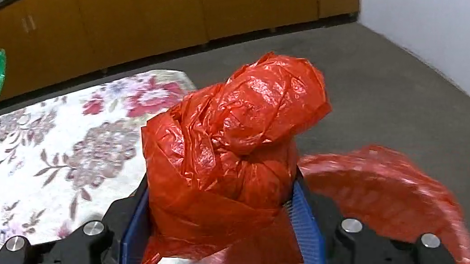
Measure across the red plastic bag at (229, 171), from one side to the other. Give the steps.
True span ≈ 6.0 cm
Edge pixels: (189, 94), (259, 229)
Apparent span = √((259 - 189)² + (229 - 94)²) = 152 px
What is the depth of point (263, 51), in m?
1.696
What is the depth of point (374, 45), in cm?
158.1
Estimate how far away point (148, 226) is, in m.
0.093
